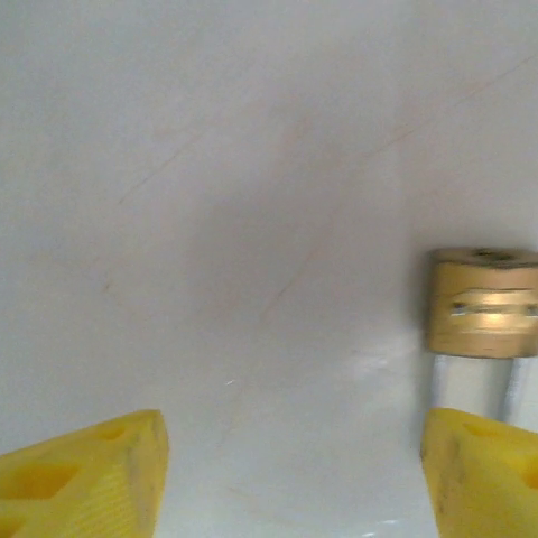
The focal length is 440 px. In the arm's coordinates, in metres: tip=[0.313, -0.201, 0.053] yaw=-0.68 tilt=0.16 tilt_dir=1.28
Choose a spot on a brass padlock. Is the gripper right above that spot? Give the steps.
Brass padlock: pixel (491, 294)
Spot straight below the gripper: (300, 351)
Offset right in the image ≈ 0.046 m
Offset up in the image ≈ 0.022 m
Image right, in the arm's axes = (cos(yaw), sin(yaw)) = (cos(-0.68), sin(-0.68)) = (0.778, -0.629)
Image up, in the arm's axes = (-sin(yaw), cos(yaw)) = (0.629, 0.778)
Move = offset right * image right + offset up * image up = 0.046 * (0.778, -0.629) + 0.022 * (0.629, 0.778) = (0.050, -0.012) m
Target = tip + move = (0.313, -0.201) + (0.050, -0.012) = (0.363, -0.213) m
Length of the move = sqrt(0.050^2 + (-0.012)^2) = 0.051 m
Lined up (within 0.02 m)? 0.051 >= 0.02, so no
